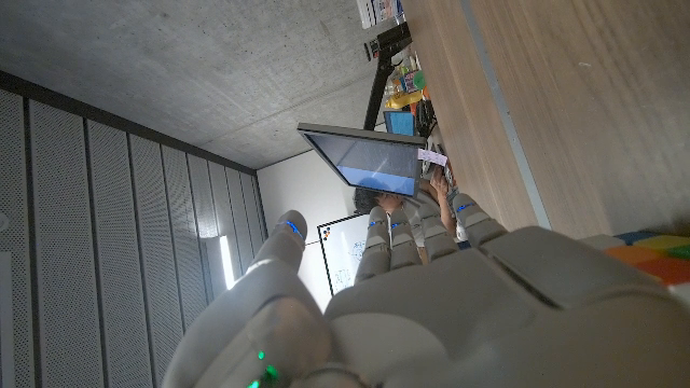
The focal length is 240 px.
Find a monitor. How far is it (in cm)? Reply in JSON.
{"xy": [370, 156], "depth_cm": 75.7}
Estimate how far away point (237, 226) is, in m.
2.119
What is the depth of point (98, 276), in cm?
111.7
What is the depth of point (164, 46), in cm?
108.1
